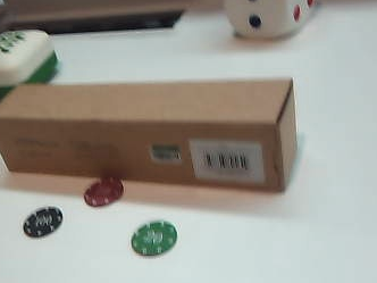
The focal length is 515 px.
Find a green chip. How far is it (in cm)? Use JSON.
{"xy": [153, 239], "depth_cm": 42.4}
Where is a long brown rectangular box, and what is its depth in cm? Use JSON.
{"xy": [143, 140], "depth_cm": 44.9}
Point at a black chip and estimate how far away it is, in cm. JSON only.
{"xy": [43, 222], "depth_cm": 48.0}
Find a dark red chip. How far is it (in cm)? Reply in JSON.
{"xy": [106, 192], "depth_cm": 48.6}
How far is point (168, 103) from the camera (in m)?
0.44
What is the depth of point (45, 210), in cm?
49.1
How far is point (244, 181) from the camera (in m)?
0.43
